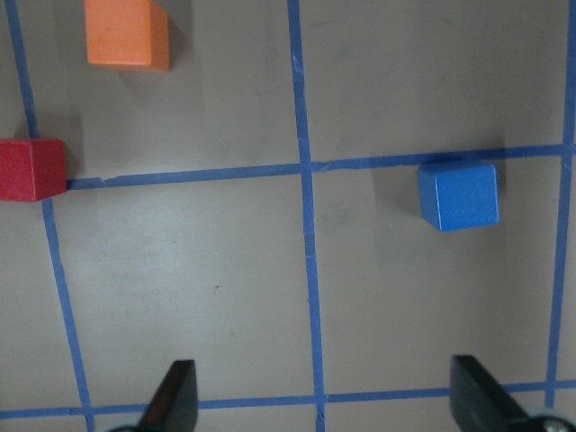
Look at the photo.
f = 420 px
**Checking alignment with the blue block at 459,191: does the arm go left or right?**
I'd say right.

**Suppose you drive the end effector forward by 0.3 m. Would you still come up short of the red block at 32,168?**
Nope.

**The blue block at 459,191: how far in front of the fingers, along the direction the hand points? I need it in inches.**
7.2 in or so.

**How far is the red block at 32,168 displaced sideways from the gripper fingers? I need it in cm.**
Just about 22.1 cm to the left.

